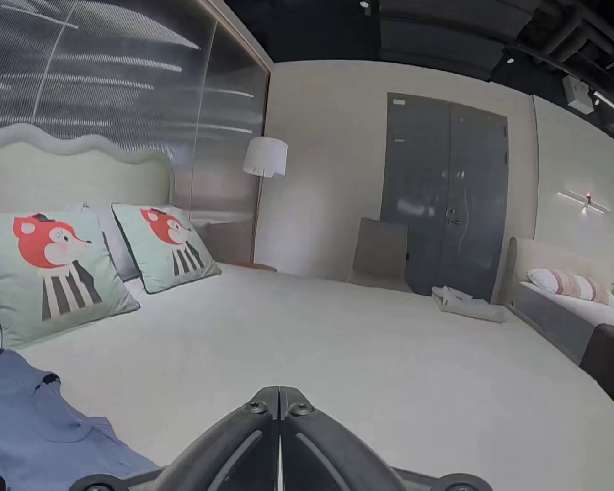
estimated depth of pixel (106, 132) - 97.0 cm.
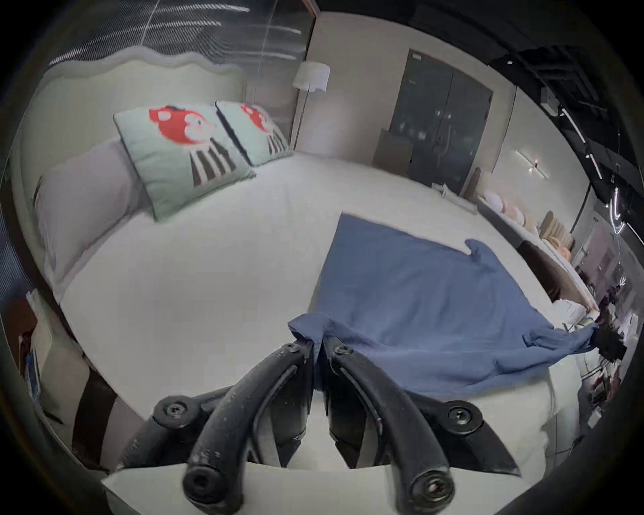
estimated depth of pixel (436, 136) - 209.3 cm.
